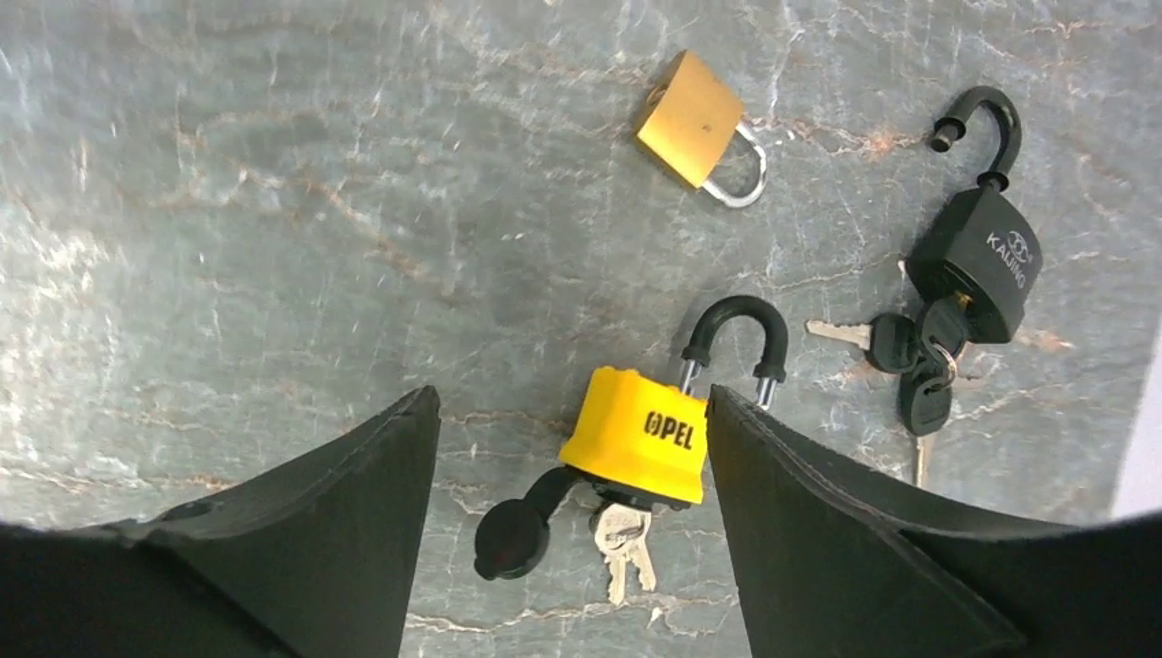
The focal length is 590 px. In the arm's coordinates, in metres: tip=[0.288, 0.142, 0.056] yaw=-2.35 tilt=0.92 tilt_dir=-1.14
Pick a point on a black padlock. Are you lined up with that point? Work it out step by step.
Black padlock: pixel (974, 259)
Where the gripper would land, going straight down: (510, 377)
Gap right in the picture ≈ 0.198 m
Gap up in the picture ≈ 0.042 m
Picture right, in the arm's axes = (cos(yaw), sin(yaw)) = (cos(-2.35), sin(-2.35)) = (-0.703, -0.711)
Picture up, in the arm's axes = (-sin(yaw), cos(yaw)) = (0.711, -0.703)
Move = gap right · picture right + gap up · picture up = 0.198 · (-0.703, -0.711) + 0.042 · (0.711, -0.703) = (-0.109, -0.170) m
New position = tip + move = (0.288, 0.142) + (-0.109, -0.170) = (0.179, -0.028) m
Length of the move = √((-0.109)² + (-0.170)²) = 0.202 m
Lined up (within 0.02 m)? 0.202 ≥ 0.02, so no
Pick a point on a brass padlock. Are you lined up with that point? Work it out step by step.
Brass padlock: pixel (688, 124)
Where the gripper would land, going straight down: (510, 377)
Gap right in the picture ≈ 0.059 m
Gap up in the picture ≈ 0.085 m
Picture right, in the arm's axes = (cos(yaw), sin(yaw)) = (cos(-2.35), sin(-2.35)) = (-0.703, -0.711)
Picture up, in the arm's axes = (-sin(yaw), cos(yaw)) = (0.711, -0.703)
Move = gap right · picture right + gap up · picture up = 0.059 · (-0.703, -0.711) + 0.085 · (0.711, -0.703) = (0.019, -0.102) m
New position = tip + move = (0.288, 0.142) + (0.019, -0.102) = (0.307, 0.040) m
Length of the move = √(0.019² + (-0.102)²) = 0.104 m
Lined up (within 0.02 m)? 0.104 ≥ 0.02, so no
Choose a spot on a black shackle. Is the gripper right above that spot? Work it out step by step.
Black shackle: pixel (985, 96)
Where the gripper would land, going straight down: (510, 377)
Gap right in the picture ≈ 0.228 m
Gap up in the picture ≈ 0.120 m
Picture right, in the arm's axes = (cos(yaw), sin(yaw)) = (cos(-2.35), sin(-2.35)) = (-0.703, -0.711)
Picture up, in the arm's axes = (-sin(yaw), cos(yaw)) = (0.711, -0.703)
Move = gap right · picture right + gap up · picture up = 0.228 · (-0.703, -0.711) + 0.120 · (0.711, -0.703) = (-0.075, -0.246) m
New position = tip + move = (0.288, 0.142) + (-0.075, -0.246) = (0.213, -0.104) m
Length of the move = √((-0.075)² + (-0.246)²) = 0.257 m
Lined up (within 0.02 m)? 0.257 ≥ 0.02, so no
